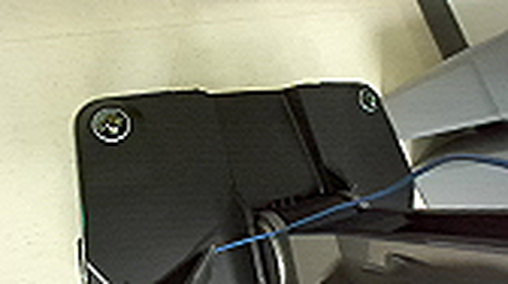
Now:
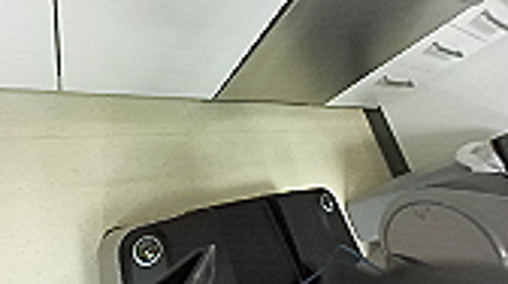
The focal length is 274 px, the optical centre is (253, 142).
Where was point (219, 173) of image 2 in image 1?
[235, 73]
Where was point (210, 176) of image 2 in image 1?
[224, 75]
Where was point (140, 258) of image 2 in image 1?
[100, 131]
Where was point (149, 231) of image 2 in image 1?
[116, 104]
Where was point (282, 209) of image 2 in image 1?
[303, 103]
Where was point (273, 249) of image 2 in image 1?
[287, 147]
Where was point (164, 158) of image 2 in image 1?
[169, 50]
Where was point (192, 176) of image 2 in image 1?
[202, 73]
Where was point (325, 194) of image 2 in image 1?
[364, 90]
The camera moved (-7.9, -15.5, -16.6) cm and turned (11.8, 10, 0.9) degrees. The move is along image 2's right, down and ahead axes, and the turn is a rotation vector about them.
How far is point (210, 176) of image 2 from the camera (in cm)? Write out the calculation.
Match in image 1: (224, 75)
Lens distortion: small
Without the rotation = (224, 75) rotated by (-11.8, -10, -0.9) degrees = (175, 132)
Shift in y = 132 - 176 = -44 px
Pixels from centre = 132 - 142 = -10 px
Depth = (focal length * move down - pixels from centre * move ahead) / shift = (274 * (-15.5) - (-10) * (-16.6)) / (-44) = (-4247 - 166) / (-44) = -4413 / (-44) = 100.3 cm
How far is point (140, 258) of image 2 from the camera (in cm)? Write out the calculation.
Match in image 1: (100, 131)
Lens distortion: small
Without the rotation = (100, 131) rotated by (-11.8, -10, -0.9) degrees = (27, 193)
Shift in x = 27 - 140 = -113 px
Pixels from centre = 27 - 253 = -226 px
Depth = (focal length * move right - pixels from centre * move ahead) / shift = (274 * (-7.9) - (-226) * (-16.6)) / (-113) = (-2164.6 - 3751.6) / (-113) = -5916.2 / (-113) = 52.4 cm
